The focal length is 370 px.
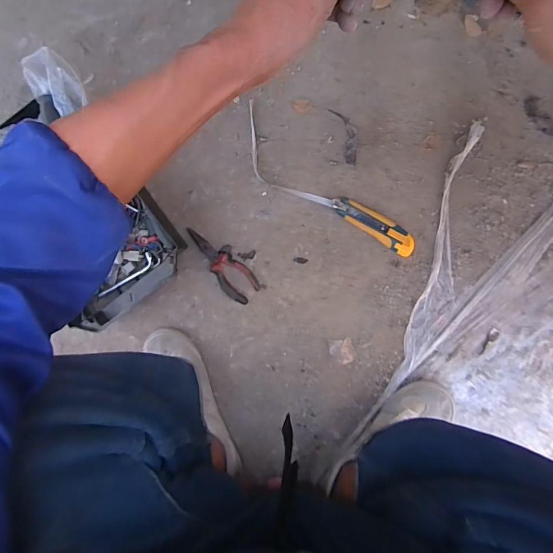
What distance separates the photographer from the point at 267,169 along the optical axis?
0.627 metres

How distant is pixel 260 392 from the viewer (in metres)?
0.666

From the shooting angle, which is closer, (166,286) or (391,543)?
(391,543)

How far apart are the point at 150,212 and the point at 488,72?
64.0cm

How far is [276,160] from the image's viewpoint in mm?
626

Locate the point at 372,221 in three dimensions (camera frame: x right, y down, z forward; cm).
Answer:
(16.2, -9.7, 63.2)

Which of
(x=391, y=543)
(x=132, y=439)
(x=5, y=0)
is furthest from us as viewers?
(x=5, y=0)

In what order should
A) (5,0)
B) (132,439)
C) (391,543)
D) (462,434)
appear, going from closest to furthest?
(132,439) → (391,543) → (462,434) → (5,0)

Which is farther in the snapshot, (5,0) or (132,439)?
(5,0)

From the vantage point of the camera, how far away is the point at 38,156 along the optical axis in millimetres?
212

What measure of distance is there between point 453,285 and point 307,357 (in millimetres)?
281

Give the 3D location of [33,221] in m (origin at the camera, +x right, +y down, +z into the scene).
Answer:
(-0.151, -0.035, 0.221)

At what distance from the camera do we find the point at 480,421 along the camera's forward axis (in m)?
0.681

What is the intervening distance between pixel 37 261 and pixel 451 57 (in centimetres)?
72.4

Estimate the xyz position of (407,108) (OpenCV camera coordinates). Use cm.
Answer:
(23.2, -30.1, 63.4)

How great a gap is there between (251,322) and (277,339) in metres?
0.054

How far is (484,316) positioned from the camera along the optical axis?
0.669 m

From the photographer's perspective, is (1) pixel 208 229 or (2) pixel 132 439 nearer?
(2) pixel 132 439

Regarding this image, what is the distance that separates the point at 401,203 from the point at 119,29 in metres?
0.592

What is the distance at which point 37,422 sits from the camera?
0.226 metres

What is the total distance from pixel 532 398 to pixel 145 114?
74.4 centimetres

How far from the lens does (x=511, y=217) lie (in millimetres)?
652

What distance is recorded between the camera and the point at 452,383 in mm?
677
